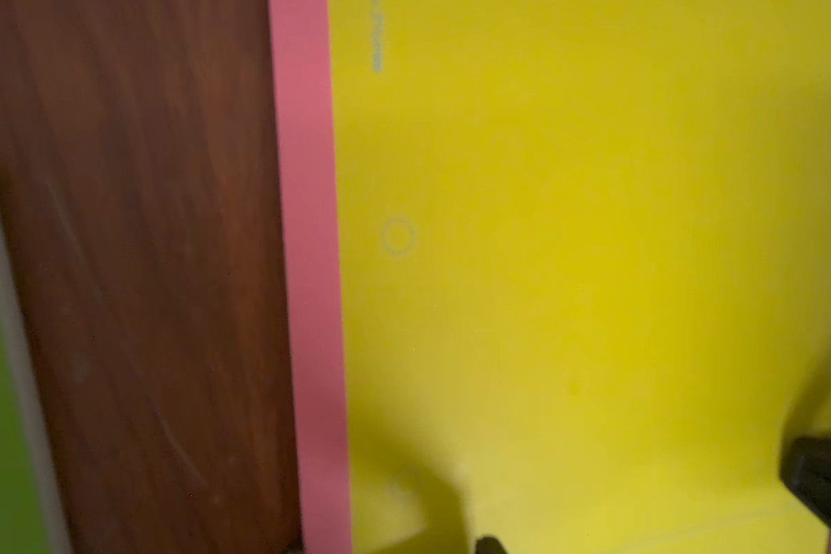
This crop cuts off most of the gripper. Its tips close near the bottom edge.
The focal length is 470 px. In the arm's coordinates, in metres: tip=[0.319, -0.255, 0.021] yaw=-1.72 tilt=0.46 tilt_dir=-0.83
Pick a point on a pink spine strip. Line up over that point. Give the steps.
Pink spine strip: pixel (312, 222)
Where the gripper would land: (393, 531)
Error right in the picture ~ -0.015 m
Error up in the picture ~ 0.062 m
Picture right, in the arm's axes = (cos(yaw), sin(yaw)) = (cos(-1.72), sin(-1.72)) = (-0.149, -0.989)
Picture up, in the arm's axes = (-sin(yaw), cos(yaw)) = (0.989, -0.149)
Move = error right * picture right + error up * picture up = -0.015 * (-0.149, -0.989) + 0.062 * (0.989, -0.149) = (0.064, 0.006) m
Target = tip + move = (0.319, -0.255) + (0.064, 0.006) = (0.383, -0.249) m
Distance to move = sqrt(0.064**2 + 0.006**2) = 0.064 m
Lined up before moving (within 0.02 m)? 0.064 >= 0.02, so no
